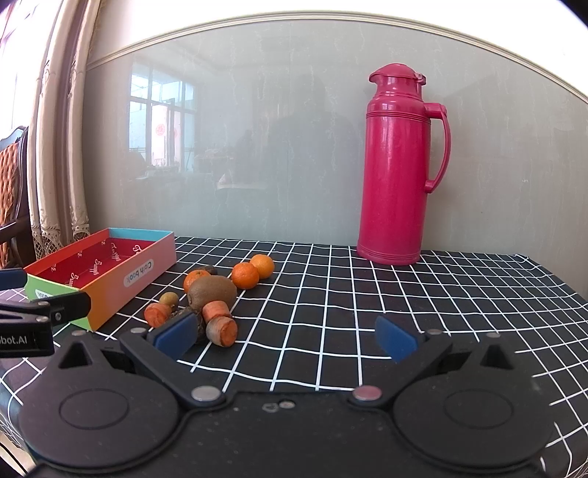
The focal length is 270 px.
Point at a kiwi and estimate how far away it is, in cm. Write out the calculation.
Location: (207, 289)
Endpoints: (187, 296), (236, 289)
Size in pixels = √((236 - 187)² + (296 - 289)²) = 49 px
Physical size ≈ 6.0 cm
Distance = focal length · physical size / size in pixels = 270 · 6.0 / 49 = 33.1 cm
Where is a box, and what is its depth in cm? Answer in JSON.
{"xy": [113, 251], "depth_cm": 48.6}
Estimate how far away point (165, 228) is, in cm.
68.2
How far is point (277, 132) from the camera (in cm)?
56.9
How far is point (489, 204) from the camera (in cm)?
53.1
